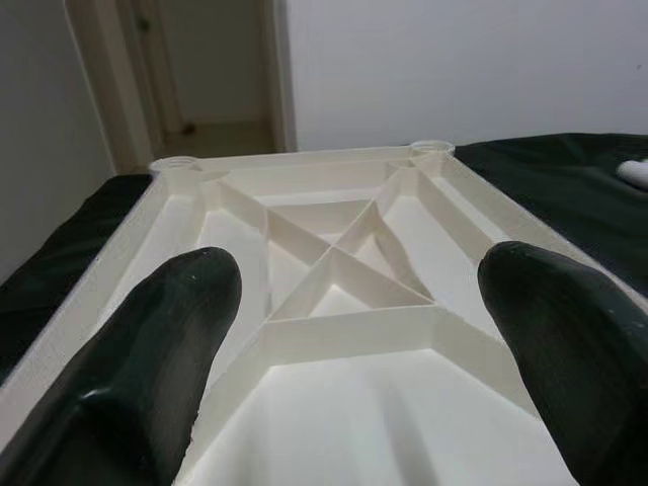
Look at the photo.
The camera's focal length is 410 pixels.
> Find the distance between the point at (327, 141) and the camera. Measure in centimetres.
57.2 cm.
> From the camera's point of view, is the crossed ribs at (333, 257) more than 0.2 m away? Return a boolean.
True
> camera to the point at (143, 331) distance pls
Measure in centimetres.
6.3 cm.
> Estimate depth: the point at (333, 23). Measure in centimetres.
51.3 cm.
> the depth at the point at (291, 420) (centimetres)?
19.9 cm.
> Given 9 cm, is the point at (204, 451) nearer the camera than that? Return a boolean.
False
